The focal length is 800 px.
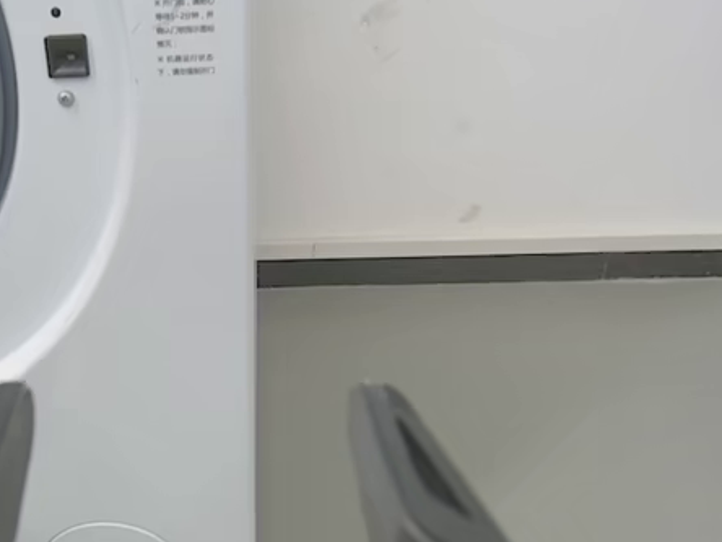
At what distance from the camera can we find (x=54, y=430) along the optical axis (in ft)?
1.677

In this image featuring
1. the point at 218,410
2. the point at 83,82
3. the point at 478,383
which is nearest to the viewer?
the point at 83,82

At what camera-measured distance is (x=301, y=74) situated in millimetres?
1039

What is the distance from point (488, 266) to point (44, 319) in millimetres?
785

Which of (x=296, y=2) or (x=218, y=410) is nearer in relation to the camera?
(x=218, y=410)

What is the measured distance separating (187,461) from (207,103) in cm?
25.3

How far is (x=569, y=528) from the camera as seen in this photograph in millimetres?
799

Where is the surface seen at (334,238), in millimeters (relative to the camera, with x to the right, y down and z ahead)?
(-41, -45, 1144)

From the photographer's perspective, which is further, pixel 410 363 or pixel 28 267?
pixel 410 363

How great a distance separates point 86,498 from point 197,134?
0.947 ft

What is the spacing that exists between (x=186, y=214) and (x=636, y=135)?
819 mm

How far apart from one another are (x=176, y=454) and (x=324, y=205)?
2.065 feet

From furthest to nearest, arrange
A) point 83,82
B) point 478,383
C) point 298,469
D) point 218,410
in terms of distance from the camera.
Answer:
point 478,383 > point 298,469 > point 218,410 > point 83,82

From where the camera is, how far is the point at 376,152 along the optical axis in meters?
1.097

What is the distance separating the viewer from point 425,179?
1.122 meters

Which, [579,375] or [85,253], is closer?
[85,253]

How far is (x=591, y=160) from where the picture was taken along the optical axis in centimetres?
113.9

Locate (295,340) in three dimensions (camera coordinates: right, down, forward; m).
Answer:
(-0.086, 0.089, 1.047)

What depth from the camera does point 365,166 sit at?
3.622ft

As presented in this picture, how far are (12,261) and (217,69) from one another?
177 mm

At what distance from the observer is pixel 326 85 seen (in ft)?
3.440

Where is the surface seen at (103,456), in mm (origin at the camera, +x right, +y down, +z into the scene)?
(-178, 128, 530)

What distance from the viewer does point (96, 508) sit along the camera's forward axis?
55.4 cm
